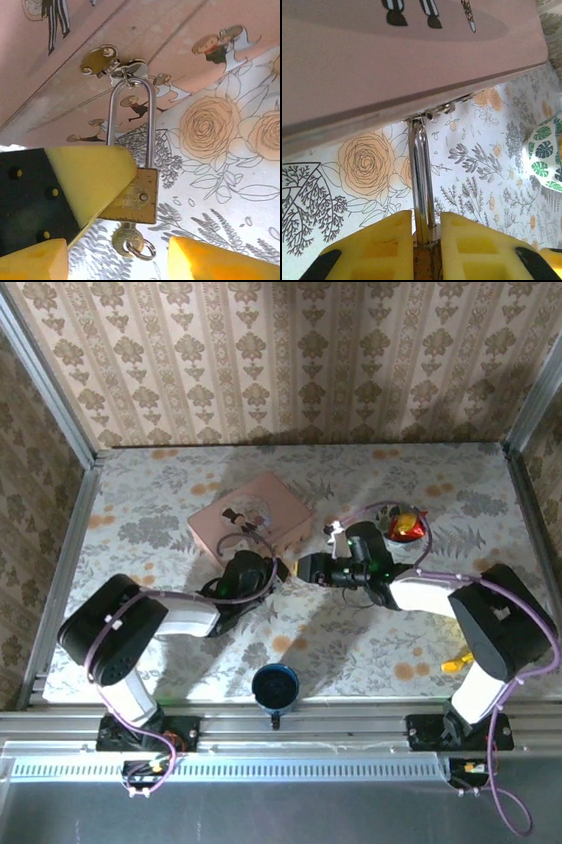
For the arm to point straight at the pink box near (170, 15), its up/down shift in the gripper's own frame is 2.8 inches up.
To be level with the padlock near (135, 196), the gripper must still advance 1.5 inches.
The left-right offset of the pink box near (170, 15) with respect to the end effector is 0.9 inches right.
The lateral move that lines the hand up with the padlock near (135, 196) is 0.4 inches right.
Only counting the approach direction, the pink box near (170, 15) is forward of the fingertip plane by 2.5 inches.
